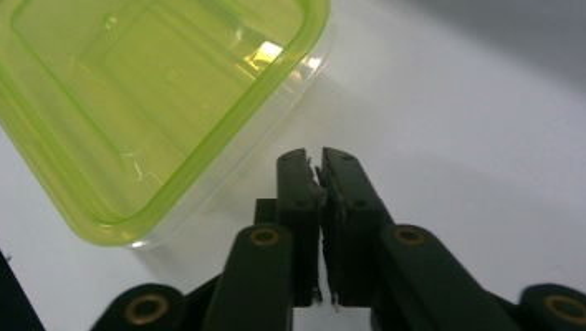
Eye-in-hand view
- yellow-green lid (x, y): (139, 85)
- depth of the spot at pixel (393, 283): 64mm
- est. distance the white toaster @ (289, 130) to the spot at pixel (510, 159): No white toaster in view
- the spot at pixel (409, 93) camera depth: 147mm
